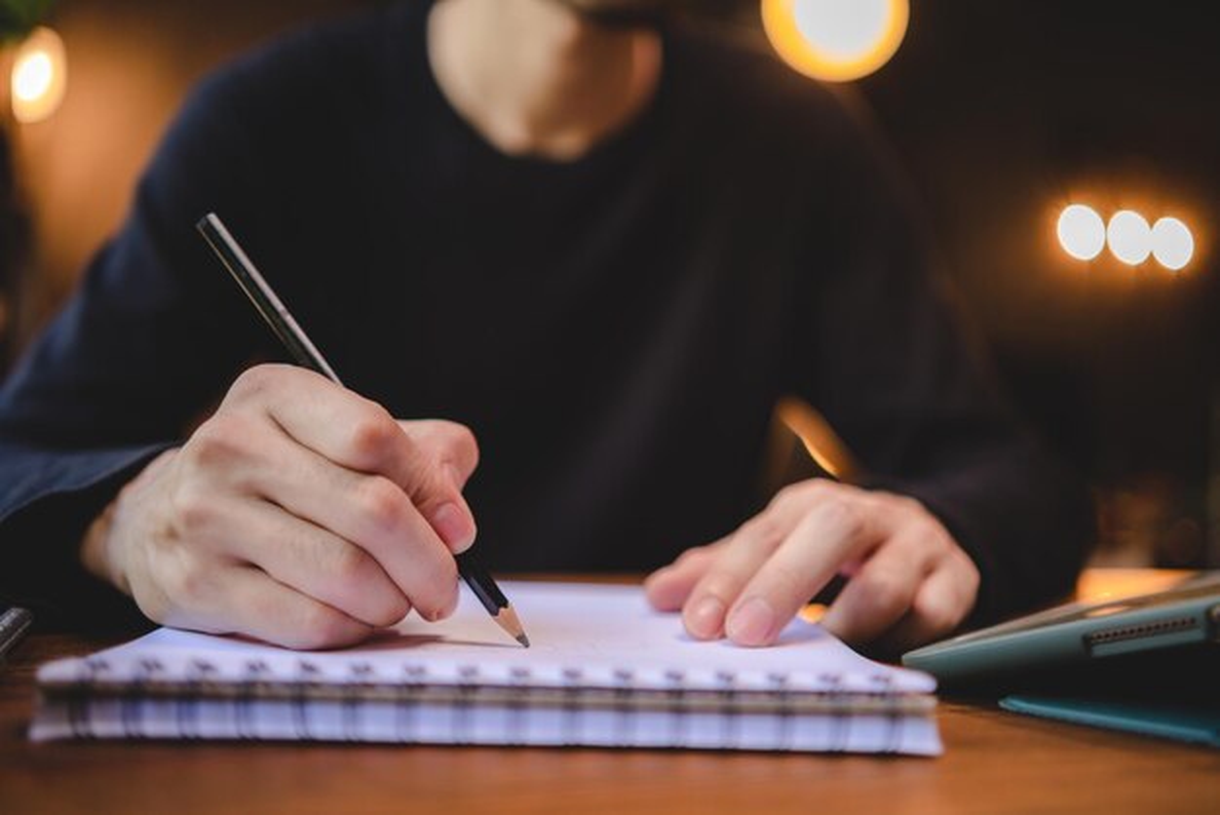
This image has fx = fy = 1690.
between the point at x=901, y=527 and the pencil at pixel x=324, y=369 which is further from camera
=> The point at x=901, y=527
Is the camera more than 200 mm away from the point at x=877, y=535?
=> Yes
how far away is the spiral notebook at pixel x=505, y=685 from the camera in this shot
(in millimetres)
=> 406 mm
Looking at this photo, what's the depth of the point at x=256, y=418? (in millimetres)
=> 456 mm
